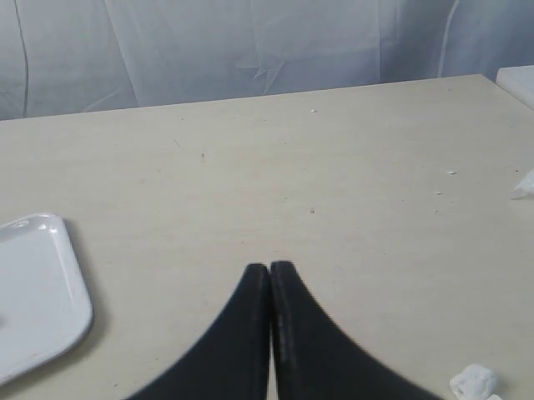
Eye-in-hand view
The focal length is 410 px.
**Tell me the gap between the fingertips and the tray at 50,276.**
316 millimeters

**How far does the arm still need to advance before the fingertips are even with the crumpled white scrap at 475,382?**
89 millimeters

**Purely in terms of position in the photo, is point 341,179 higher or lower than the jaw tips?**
higher

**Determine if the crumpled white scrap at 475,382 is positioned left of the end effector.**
no

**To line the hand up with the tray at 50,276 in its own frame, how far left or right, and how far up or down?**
189 millimeters left / 132 millimeters down

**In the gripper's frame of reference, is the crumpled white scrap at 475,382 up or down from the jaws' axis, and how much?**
126 millimeters down

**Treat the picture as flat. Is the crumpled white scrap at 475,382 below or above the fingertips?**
below

